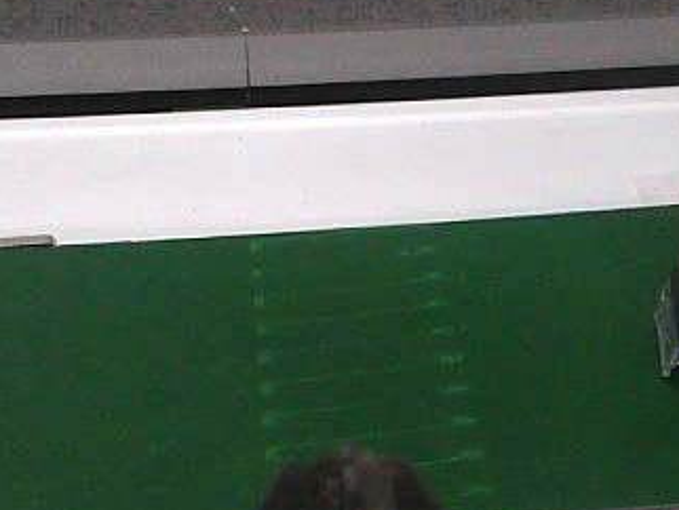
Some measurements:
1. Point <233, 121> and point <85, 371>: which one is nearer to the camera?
Point <85, 371>
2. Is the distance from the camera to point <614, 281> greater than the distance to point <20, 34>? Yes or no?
No
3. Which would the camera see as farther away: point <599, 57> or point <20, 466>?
Point <599, 57>
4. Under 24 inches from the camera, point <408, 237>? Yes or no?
Yes
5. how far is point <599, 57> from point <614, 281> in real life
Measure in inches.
8.9 inches
